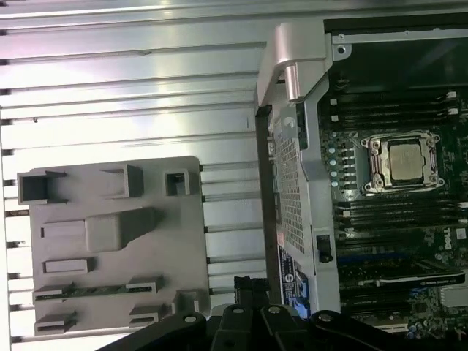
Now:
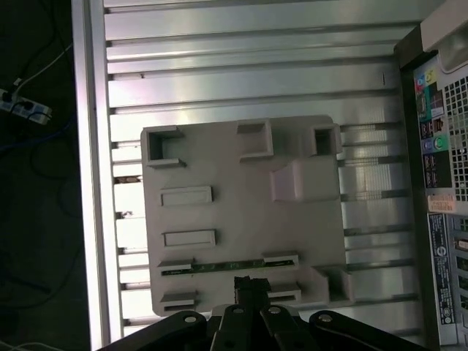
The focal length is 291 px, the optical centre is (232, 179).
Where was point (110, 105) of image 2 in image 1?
[3, 147]
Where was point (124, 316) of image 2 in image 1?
[12, 334]
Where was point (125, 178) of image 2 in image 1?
[17, 211]
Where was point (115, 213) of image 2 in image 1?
[7, 242]
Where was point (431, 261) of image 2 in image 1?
[280, 287]
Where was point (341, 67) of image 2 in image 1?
[209, 112]
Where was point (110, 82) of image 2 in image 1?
[3, 127]
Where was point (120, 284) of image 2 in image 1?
[10, 306]
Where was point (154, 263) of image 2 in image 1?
[36, 288]
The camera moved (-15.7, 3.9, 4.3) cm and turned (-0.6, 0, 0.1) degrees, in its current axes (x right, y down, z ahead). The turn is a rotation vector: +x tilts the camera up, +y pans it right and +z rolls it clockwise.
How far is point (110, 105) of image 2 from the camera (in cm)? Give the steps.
Match in image 1: (3, 147)
Lens distortion: small
Corrected for the turn = (3, 147) rotated by (0.6, 0, -0.1) degrees = (3, 144)
Shift in x = 3 - 110 = -107 px
Pixels from centre = 3 - 232 = -229 px
Depth = (focal length × move right - pixels from centre × move ahead) / shift = (291 × (-15.7) - (-229) × 4.3) / (-107) = (-4568.7 - (-984.7)) / (-107) = -3584 / (-107) = 33.5 cm
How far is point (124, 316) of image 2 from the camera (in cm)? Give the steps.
Match in image 1: (12, 334)
Lens distortion: small
Corrected for the turn = (12, 334) rotated by (0.6, 0, -0.1) degrees = (13, 330)
Shift in x = 13 - 124 = -111 px
Pixels from centre = 13 - 232 = -219 px
Depth = (focal length × move right - pixels from centre × move ahead) / shift = (291 × (-15.7) - (-219) × 4.3) / (-111) = (-4568.7 - (-941.7)) / (-111) = -3627 / (-111) = 32.7 cm
